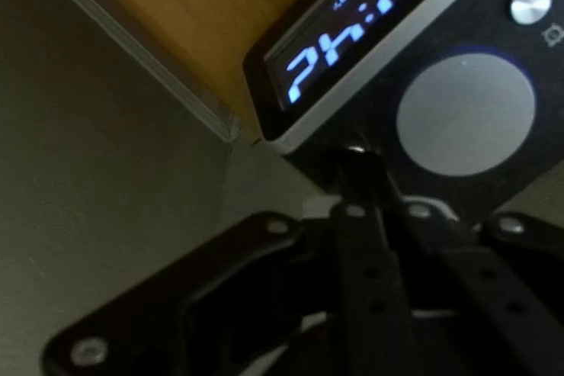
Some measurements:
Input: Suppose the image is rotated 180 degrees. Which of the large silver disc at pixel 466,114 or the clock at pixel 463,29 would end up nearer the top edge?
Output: The large silver disc.
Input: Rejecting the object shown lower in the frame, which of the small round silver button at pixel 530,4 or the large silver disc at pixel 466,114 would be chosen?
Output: The small round silver button.
